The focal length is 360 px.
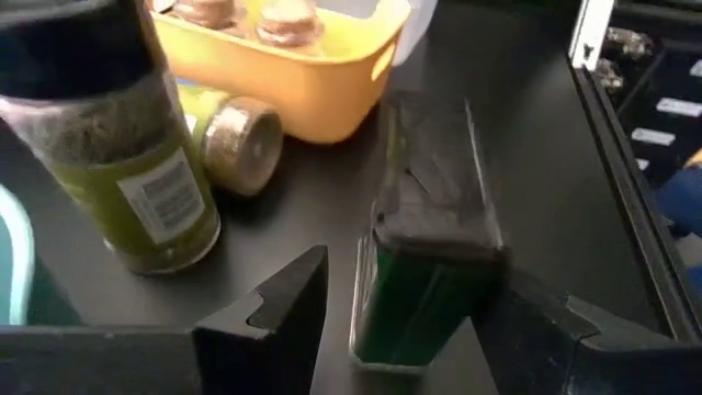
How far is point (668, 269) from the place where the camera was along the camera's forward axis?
0.175 meters

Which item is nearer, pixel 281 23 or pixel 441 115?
pixel 441 115

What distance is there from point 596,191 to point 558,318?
188mm

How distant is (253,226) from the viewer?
0.562 feet

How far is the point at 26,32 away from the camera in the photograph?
3.06 inches

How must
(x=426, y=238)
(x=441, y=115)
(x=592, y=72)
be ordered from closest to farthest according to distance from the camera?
(x=426, y=238), (x=441, y=115), (x=592, y=72)

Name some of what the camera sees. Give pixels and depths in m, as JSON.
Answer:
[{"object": "tall herb jar", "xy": [115, 154], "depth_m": 0.103}, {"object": "upright green tin", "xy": [422, 273], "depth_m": 0.079}, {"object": "orange tray", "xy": [318, 76], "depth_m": 0.169}]

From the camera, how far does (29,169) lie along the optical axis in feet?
0.598

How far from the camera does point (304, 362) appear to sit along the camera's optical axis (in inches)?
3.11

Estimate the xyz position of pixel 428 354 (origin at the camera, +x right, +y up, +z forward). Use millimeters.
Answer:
(24, -50, 114)

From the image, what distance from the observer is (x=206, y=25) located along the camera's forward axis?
0.195 m

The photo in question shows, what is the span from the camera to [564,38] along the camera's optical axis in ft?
1.172

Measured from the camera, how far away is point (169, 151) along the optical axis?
11.5cm

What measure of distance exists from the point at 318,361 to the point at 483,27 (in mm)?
352

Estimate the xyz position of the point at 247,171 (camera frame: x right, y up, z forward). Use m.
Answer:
(-0.050, 0.014, 0.165)

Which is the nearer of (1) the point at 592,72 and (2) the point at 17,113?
(2) the point at 17,113

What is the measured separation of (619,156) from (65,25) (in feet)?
0.924

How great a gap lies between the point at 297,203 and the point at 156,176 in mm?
77
